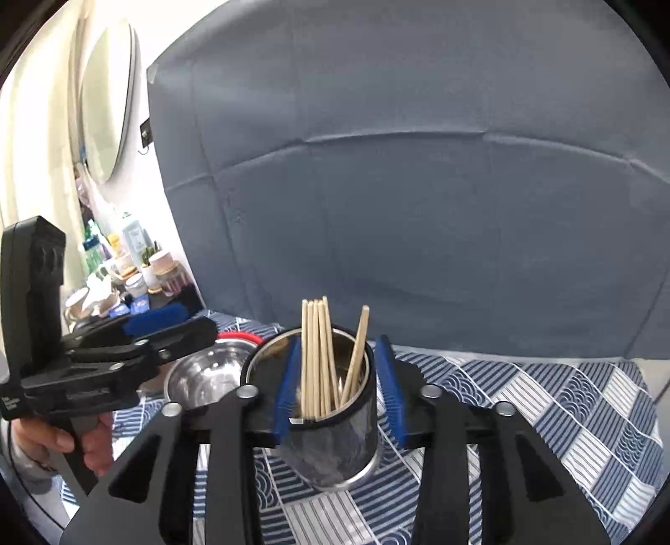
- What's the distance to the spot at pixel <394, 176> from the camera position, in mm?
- 266 millimeters.
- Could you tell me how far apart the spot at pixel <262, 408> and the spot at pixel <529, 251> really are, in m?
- 0.310 meters.
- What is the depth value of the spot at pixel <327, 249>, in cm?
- 35.4 centimeters.
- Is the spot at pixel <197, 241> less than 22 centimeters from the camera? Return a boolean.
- False
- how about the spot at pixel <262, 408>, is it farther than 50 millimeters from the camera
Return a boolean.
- True
